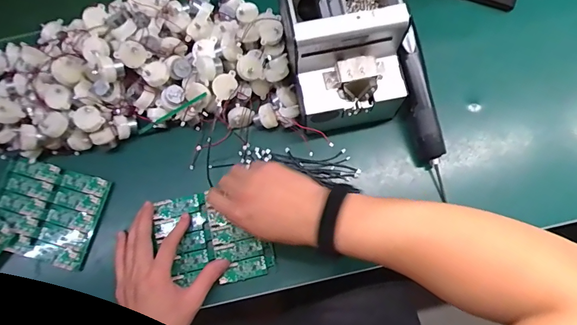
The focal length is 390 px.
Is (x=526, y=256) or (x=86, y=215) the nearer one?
(x=526, y=256)

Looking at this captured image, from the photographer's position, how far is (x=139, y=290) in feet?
1.461

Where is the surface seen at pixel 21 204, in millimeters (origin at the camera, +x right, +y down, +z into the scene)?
(-350, 55, 512)

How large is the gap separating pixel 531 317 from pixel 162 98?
45.4 cm

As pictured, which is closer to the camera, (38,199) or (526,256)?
(526,256)

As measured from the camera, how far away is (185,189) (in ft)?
1.729

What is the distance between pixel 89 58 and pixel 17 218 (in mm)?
230

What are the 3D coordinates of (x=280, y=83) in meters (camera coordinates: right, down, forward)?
(-0.010, -0.104, 0.511)

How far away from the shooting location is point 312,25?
1.352 feet

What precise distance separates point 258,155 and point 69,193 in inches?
9.97

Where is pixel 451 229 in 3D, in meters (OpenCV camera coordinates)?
(0.140, 0.057, 0.331)

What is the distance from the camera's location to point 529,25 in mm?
596

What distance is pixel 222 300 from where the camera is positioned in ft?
1.591

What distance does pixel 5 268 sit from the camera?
1.619 feet

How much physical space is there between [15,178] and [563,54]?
0.812 metres

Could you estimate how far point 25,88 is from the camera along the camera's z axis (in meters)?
0.516

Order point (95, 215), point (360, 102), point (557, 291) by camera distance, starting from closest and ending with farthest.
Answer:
point (557, 291), point (360, 102), point (95, 215)

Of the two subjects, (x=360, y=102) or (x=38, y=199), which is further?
(x=38, y=199)

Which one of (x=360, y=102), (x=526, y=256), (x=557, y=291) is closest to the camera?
(x=557, y=291)

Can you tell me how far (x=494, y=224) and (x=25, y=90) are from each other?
0.572m

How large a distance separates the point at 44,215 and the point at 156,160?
159 mm

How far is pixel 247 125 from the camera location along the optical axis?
20.58 inches

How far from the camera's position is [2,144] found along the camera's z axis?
0.522 meters
